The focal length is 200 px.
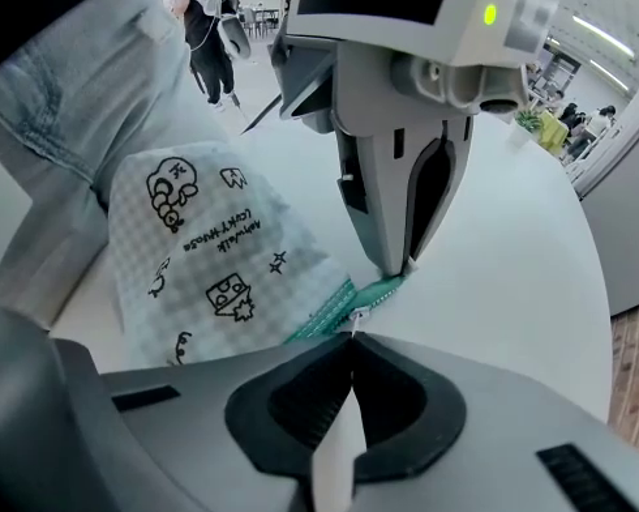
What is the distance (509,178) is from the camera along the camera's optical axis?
0.722ft

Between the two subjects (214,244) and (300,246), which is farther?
(300,246)

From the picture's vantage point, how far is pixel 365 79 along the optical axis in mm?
57

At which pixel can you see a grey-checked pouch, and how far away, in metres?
[214,256], 0.112 metres

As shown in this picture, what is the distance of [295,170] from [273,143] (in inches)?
2.49

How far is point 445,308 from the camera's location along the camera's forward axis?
0.441 ft

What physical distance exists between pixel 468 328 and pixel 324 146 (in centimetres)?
24.0

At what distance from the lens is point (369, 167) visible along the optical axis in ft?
0.30

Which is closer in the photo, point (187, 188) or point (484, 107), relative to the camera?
point (484, 107)

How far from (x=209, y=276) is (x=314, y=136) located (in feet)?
0.68

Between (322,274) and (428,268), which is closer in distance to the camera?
(322,274)

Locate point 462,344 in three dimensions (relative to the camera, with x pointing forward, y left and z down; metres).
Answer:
(0.121, -0.105, 0.071)

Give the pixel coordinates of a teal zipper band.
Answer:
(324, 315)

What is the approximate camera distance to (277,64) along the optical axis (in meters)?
0.08

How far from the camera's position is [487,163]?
23.2cm

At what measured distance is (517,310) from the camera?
12.9cm

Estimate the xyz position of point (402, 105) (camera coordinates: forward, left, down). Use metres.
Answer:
(0.068, -0.035, -0.068)

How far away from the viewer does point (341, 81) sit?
0.181 ft

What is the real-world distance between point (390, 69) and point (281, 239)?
0.369 feet
